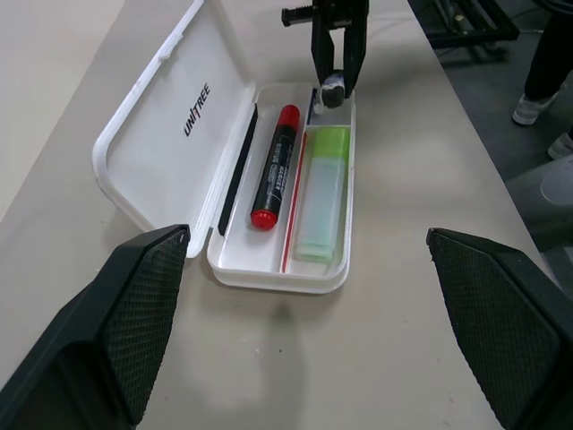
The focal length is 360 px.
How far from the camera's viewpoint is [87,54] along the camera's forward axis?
0.47 metres

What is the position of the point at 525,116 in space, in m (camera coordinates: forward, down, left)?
(1.389, -0.402, -0.957)

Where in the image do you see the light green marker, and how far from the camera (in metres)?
(324, 193), 0.251 metres

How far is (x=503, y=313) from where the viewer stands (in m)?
0.07

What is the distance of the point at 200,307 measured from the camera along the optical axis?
22.4 centimetres

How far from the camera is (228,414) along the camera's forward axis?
0.18 metres

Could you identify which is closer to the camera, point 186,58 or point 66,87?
point 186,58

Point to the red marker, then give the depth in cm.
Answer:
(273, 169), 25.8 cm

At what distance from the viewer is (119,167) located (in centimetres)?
16.5

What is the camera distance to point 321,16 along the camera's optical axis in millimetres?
257

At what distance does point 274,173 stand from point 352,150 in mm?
61

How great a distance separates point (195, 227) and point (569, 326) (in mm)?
202

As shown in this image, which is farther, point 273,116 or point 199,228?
point 273,116

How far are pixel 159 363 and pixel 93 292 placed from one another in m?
0.03

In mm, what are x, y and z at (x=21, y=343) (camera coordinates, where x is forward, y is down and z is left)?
(232, 84, 176)

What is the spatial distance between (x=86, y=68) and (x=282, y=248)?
1.278 feet

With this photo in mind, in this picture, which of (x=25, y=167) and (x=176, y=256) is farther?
(x=25, y=167)

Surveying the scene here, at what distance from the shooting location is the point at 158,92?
0.20 m

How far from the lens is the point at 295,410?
0.18 m
